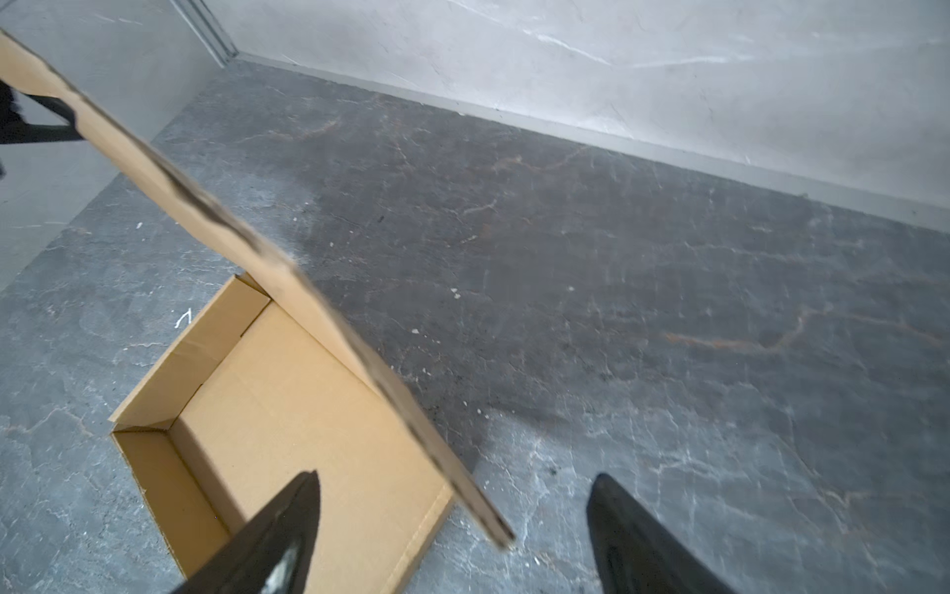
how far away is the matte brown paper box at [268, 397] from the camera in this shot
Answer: 32.9 cm
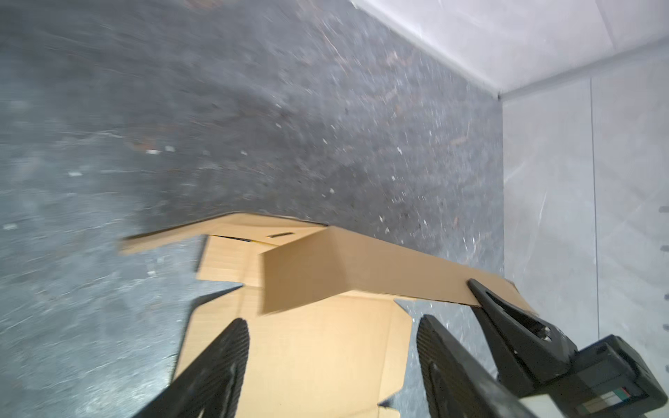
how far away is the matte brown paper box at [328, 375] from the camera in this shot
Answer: 34.1 cm
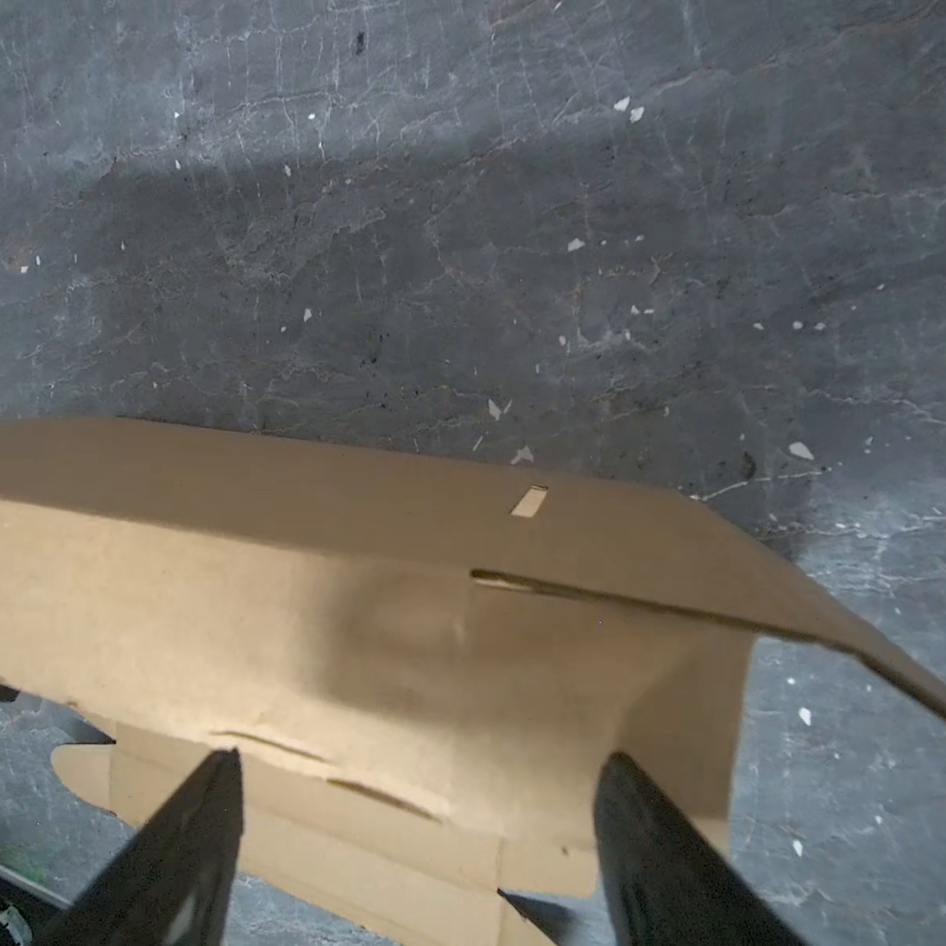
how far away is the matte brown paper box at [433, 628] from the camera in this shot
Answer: 10.3 cm
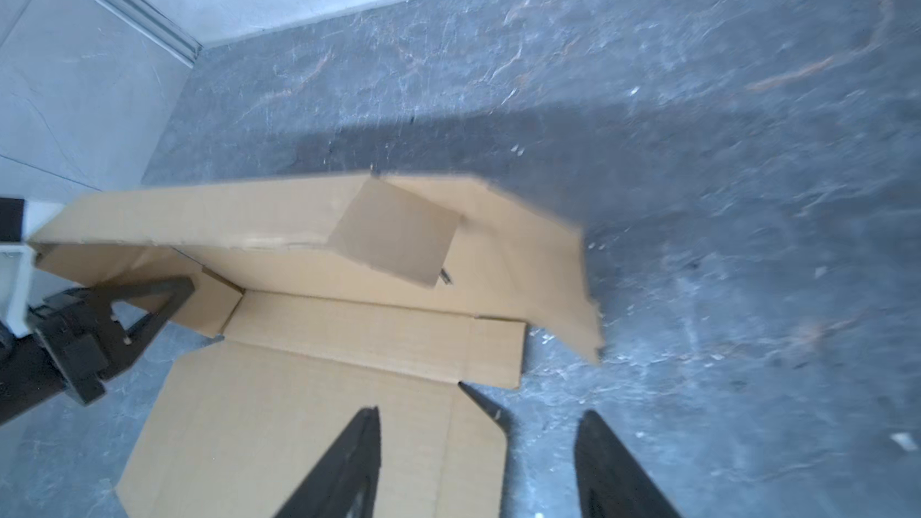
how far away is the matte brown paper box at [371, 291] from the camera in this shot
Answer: 31.6 cm
